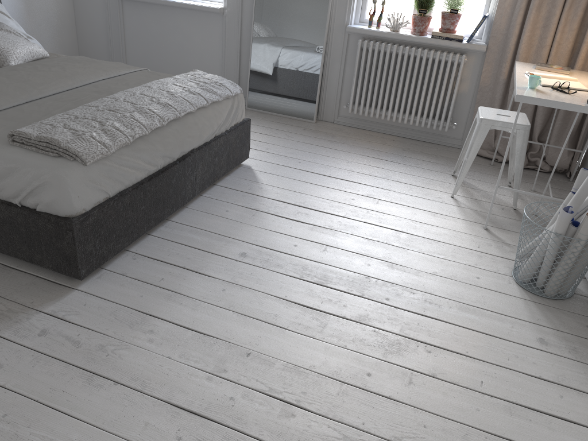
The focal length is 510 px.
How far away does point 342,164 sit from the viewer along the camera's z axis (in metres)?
3.66

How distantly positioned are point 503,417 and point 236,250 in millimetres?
1379

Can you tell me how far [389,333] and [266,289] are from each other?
566 millimetres

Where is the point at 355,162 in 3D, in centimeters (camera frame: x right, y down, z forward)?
(45, -41, 372)

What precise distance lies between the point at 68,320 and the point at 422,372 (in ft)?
4.51

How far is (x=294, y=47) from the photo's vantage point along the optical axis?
4.29 meters

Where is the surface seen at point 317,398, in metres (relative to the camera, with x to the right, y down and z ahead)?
(0.08, 0.62, 1.75)

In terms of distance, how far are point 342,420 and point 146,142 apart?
1.49 meters

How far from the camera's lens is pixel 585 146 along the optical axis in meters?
3.56

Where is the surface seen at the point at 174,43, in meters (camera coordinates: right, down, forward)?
(-1.12, -1.64, 4.78)

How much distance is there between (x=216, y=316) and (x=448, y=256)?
1.28m

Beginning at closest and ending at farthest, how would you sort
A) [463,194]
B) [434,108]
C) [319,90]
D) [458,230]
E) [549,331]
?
[549,331] → [458,230] → [463,194] → [434,108] → [319,90]

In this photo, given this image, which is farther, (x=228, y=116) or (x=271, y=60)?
(x=271, y=60)

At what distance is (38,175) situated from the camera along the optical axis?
1996 mm

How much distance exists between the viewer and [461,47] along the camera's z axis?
3829 mm

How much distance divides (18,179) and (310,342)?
4.34 ft

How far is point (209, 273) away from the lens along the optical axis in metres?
2.34

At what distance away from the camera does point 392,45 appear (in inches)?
158

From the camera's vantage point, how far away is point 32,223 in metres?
2.11

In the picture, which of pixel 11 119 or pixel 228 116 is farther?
pixel 228 116

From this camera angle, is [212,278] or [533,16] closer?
[212,278]

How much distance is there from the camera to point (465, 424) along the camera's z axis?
5.61 feet

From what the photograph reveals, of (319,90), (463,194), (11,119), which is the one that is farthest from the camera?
(319,90)
